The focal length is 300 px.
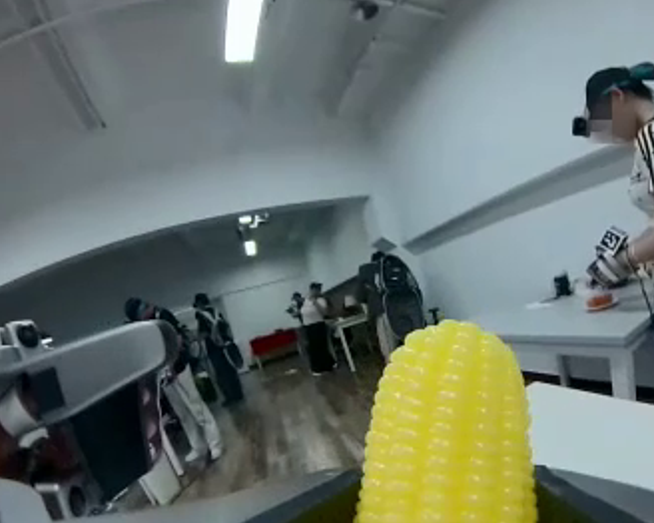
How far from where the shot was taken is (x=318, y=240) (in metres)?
6.693

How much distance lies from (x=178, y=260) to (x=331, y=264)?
3.059 metres

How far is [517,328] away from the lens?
96.9cm

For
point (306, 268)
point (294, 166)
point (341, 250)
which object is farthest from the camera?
point (306, 268)

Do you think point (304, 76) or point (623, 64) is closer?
point (623, 64)

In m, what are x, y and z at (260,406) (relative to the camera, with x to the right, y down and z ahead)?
(-0.977, 1.851, 3.905)

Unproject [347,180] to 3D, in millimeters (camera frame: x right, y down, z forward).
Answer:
(209, -915, 3520)

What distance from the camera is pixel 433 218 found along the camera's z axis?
276.5 cm

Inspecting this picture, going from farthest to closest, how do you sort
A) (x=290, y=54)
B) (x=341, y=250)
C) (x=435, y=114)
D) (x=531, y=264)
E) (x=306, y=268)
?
(x=306, y=268) > (x=341, y=250) > (x=290, y=54) > (x=435, y=114) > (x=531, y=264)

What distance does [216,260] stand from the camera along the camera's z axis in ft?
21.434

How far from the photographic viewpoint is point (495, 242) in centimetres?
212.4

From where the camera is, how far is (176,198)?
3.174m

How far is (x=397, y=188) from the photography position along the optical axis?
3.302 metres

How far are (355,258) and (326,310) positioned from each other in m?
0.976

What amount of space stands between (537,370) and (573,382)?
34.1 cm

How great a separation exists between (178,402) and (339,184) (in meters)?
2.698

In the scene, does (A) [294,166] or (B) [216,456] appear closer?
(B) [216,456]

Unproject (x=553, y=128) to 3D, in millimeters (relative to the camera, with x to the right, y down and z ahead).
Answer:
(1228, -857, 1399)

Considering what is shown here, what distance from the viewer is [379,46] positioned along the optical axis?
8.171 ft

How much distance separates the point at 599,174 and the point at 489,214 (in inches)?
37.58

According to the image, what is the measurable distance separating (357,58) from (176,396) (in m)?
3.431

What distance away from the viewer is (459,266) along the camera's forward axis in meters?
2.615
